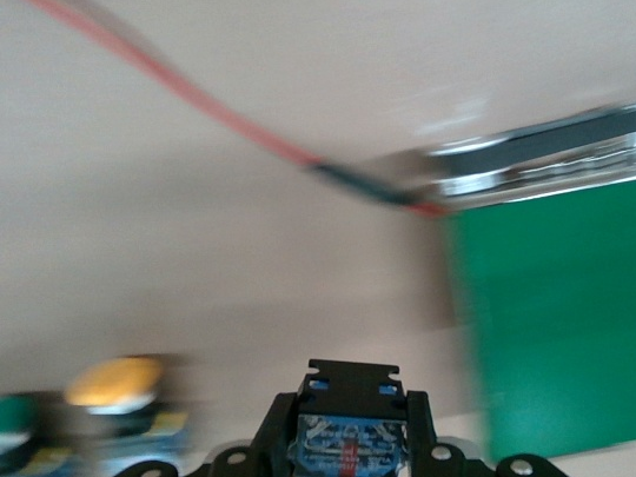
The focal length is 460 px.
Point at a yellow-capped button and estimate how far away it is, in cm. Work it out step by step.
Location: (116, 386)
Edge pixels: (114, 359), (114, 412)
Apparent span = 412 - 359 = 53 px
Real span ≈ 3.2 cm
Depth = focal length · real span / apparent span = 460 · 3.2 / 53 = 27.8 cm
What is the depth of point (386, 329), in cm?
29.4
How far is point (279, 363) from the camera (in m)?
0.30
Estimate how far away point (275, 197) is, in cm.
26.0
